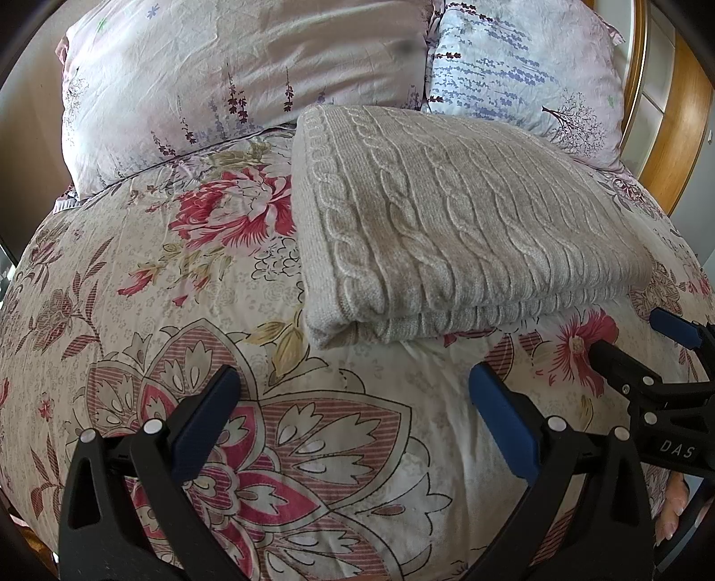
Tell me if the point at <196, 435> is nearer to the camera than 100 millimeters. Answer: yes
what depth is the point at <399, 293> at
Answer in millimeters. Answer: about 93 millimeters
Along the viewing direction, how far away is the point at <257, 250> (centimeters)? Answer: about 15.7 centimeters
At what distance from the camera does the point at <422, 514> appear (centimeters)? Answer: about 7.5 centimeters
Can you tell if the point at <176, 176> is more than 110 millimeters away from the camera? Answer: yes
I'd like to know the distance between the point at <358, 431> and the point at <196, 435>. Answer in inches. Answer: about 2.4 inches
